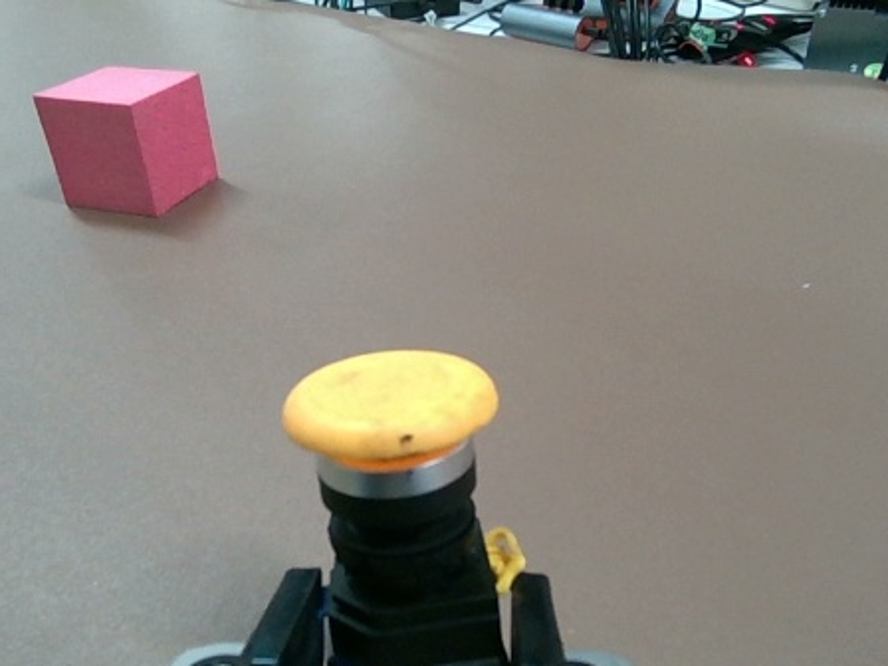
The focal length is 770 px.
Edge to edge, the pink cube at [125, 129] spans 82 millimetres.
